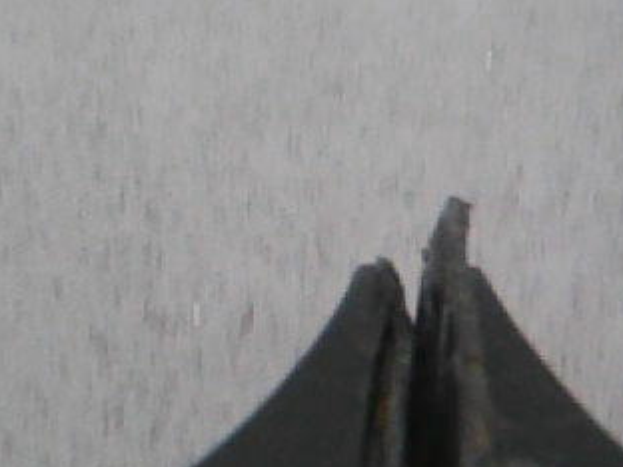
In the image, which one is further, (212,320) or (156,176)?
(156,176)

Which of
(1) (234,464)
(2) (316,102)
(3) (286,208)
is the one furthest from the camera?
(2) (316,102)

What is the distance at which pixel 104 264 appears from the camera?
0.276 metres

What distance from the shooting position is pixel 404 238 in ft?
0.936

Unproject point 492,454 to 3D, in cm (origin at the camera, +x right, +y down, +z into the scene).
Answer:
(1.3, 1.6, 7.4)

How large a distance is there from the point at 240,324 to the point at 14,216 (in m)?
0.085

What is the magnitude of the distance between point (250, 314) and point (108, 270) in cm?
4.3

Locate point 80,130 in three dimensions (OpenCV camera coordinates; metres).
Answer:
(-0.078, -0.036, 0.344)

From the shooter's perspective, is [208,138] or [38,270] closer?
[38,270]

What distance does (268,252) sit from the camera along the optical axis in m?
0.280

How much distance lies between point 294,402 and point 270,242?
20.2 centimetres

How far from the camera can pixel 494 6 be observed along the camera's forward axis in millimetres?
457

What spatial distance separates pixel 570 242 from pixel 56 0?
0.279m

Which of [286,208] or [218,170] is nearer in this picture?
[286,208]

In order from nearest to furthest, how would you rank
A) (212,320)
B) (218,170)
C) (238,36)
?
(212,320) < (218,170) < (238,36)

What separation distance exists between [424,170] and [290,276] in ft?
0.234

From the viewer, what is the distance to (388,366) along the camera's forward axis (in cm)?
9.7

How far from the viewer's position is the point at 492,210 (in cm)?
29.8

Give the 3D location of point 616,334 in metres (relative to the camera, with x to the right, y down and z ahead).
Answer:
(0.077, 0.026, 0.247)

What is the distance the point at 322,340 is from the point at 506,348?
17 mm

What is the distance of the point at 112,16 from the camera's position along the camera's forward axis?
43.8 centimetres

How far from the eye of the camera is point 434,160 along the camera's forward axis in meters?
0.326

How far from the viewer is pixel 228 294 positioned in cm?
26.5
